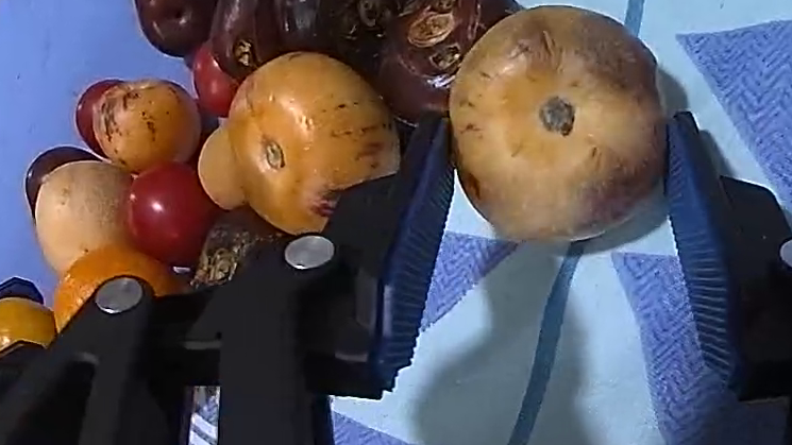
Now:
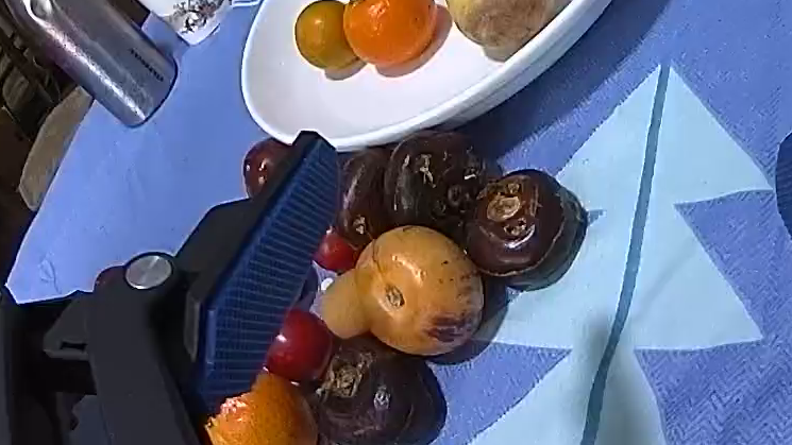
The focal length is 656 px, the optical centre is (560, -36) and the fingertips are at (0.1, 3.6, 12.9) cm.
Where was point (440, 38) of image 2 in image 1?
out of view
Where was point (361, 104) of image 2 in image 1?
out of view
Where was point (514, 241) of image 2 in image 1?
[441, 77]
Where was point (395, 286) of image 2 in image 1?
[274, 139]
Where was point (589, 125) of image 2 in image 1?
out of view
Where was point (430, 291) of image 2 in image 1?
[318, 149]
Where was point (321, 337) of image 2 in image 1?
[202, 207]
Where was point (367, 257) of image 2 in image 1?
[241, 96]
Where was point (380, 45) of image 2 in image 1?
out of view
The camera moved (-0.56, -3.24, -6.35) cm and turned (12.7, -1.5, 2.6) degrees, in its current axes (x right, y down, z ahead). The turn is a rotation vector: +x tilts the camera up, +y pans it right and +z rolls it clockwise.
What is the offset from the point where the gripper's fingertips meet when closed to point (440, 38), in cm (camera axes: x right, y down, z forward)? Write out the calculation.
In image 1: out of view, so can't triangulate
Estimated depth ≈ 31.1 cm
Right of the camera = (x − centre x) × depth / focal length = (440 − 560) × 31.1 / 656 = -5.7 cm
Down from the camera = (y − centre y) × depth / focal length = (38 − (-36)) × 31.1 / 656 = 3.5 cm
From the fingertips = (right, down, depth) − fingertips = (-5.7, 3.5, 31.1) − (0.1, 3.6, 12.9) = (-5.8, -0.1, 18.2) cm
If I closed now, would that point be between the fingertips? no
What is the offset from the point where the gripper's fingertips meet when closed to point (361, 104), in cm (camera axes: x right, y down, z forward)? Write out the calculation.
In image 1: out of view, so can't triangulate
Estimated depth ≈ 30.3 cm
Right of the camera ≈ -9.6 cm
Down from the camera ≈ 6.8 cm
From the fingertips = (right, down, depth) − fingertips = (-9.6, 6.8, 30.3) − (0.1, 3.6, 12.9) = (-9.7, 3.2, 17.4) cm
If I closed now, would that point be between the fingertips? no
